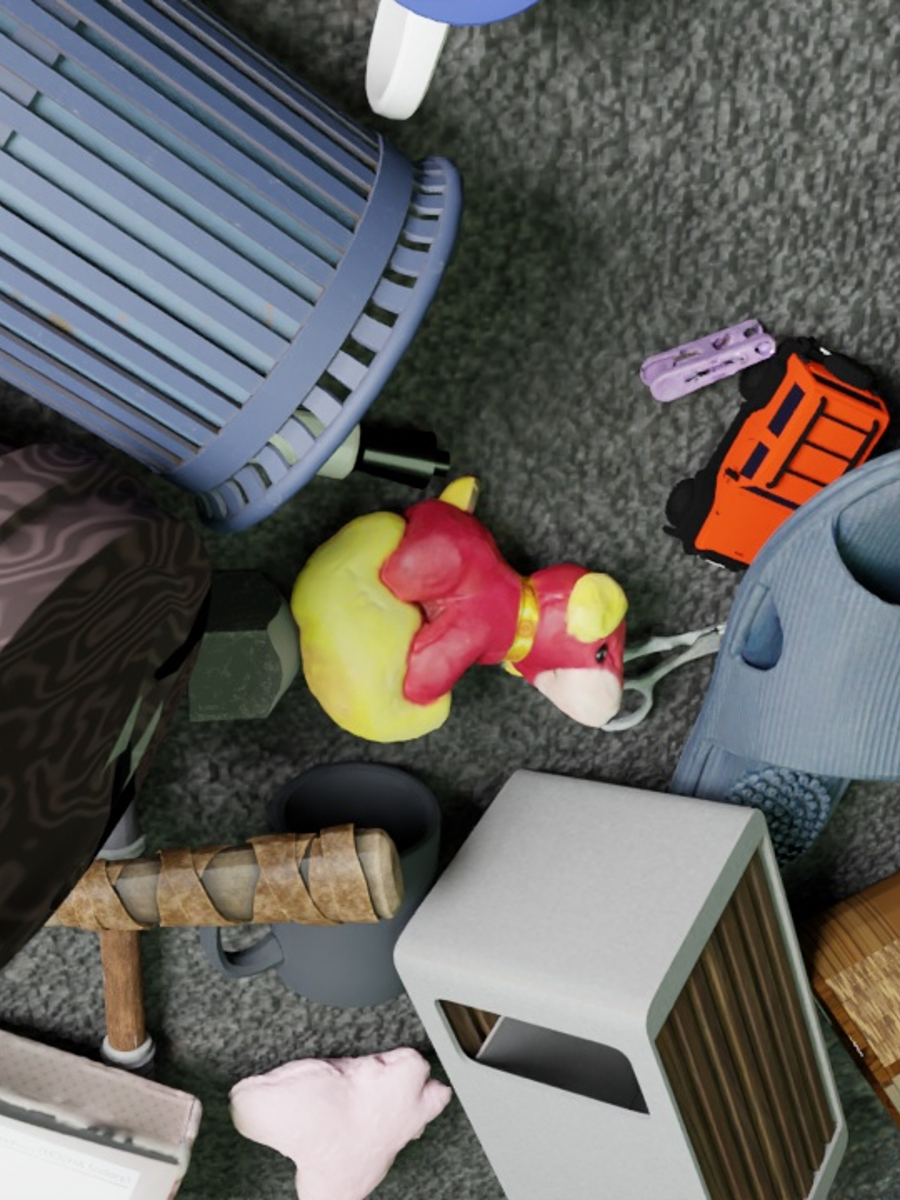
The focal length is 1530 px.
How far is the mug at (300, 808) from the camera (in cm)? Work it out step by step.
Edge pixels: (376, 762), (306, 1000)
Real span ≈ 10.5 cm
Span in the image = sqrt((376 - 306)^2 + (1000 - 762)^2) = 248 px
Depth = focal length * real span / span in the image = 1530 * 10.5 / 248 = 64.8 cm
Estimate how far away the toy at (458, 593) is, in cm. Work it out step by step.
Edge pixels: (291, 610), (628, 610)
Real span ≈ 13.3 cm
Span in the image = 628 - 291 = 337 px
Depth = focal length * real span / span in the image = 1530 * 13.3 / 337 = 60.4 cm
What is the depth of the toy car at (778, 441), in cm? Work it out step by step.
Edge pixels: (670, 534), (862, 364)
Real span ≈ 10.1 cm
Span in the image = sqrt((862 - 670)^2 + (534 - 364)^2) = 256 px
Depth = focal length * real span / span in the image = 1530 * 10.1 / 256 = 60.4 cm
